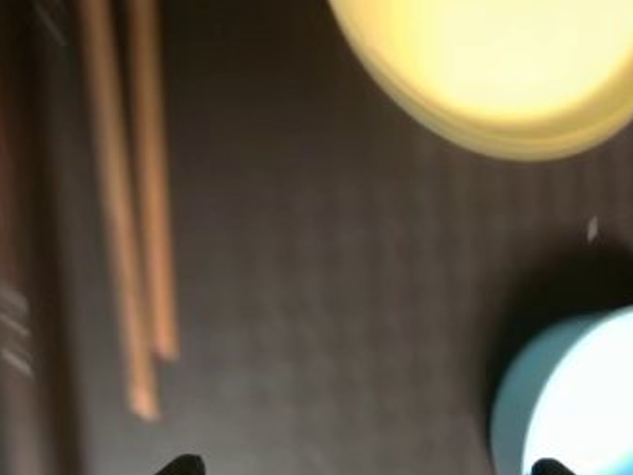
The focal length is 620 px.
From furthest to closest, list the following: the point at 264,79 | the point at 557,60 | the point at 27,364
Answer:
the point at 557,60
the point at 264,79
the point at 27,364

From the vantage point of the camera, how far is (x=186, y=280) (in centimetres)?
24.4

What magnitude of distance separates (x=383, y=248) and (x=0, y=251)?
144 millimetres

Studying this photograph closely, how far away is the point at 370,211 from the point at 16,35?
144 mm

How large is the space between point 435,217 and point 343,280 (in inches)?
1.95

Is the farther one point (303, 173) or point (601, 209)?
point (601, 209)

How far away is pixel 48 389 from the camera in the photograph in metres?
0.231

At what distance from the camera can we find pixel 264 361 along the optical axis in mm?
252

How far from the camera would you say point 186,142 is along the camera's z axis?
245 mm

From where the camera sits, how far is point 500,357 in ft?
0.911

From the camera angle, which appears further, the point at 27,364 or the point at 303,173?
the point at 303,173

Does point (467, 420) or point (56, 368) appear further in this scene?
point (467, 420)

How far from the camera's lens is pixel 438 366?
270mm

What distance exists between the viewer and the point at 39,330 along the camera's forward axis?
0.230 meters

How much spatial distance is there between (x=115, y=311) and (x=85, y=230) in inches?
1.24

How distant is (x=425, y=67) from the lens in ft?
0.879

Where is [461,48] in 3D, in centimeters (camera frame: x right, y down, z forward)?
(6.4, -8.2, 27.2)

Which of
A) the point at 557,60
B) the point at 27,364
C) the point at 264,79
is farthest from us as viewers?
the point at 557,60

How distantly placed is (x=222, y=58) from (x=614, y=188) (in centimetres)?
19.2

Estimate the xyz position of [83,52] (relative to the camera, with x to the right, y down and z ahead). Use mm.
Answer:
(-83, -66, 234)

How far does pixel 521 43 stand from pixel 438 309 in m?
0.126

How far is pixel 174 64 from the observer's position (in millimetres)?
244

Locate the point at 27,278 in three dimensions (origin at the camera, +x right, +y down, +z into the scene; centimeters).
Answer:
(-10.2, 1.5, 22.9)
